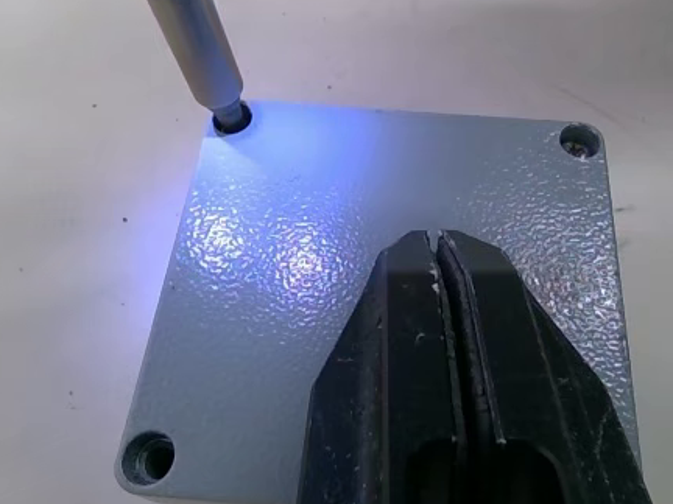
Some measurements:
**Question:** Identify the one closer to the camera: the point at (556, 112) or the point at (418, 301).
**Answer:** the point at (418, 301)

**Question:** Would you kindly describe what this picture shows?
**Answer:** A black gripper is seen above a glossy grey square plate on a pale surface, with a rod-like tool tip at the hole in its upper-left corner and bluish light reflecting off the plate.

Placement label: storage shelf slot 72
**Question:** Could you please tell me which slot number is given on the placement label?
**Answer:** The placement label gives slot 72.

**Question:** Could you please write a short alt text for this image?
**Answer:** A robot gripper hovers over a grey textured square panel with holes in its corners.

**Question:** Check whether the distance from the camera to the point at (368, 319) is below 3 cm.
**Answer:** no

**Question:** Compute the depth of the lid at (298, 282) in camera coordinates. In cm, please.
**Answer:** 10.4 cm

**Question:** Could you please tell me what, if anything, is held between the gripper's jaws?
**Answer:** Nothing visible

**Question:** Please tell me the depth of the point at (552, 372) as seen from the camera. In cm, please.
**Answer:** 6.5 cm

